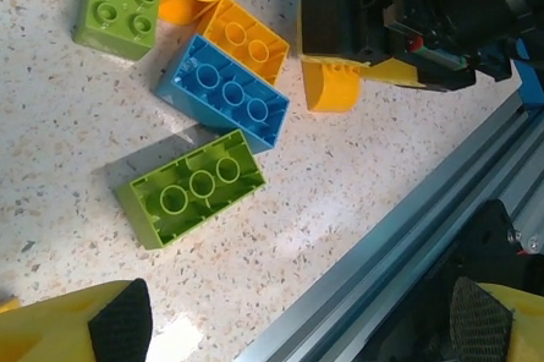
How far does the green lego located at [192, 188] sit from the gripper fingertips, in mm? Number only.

133

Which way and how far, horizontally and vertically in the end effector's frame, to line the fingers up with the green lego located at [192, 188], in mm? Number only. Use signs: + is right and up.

-50, -49

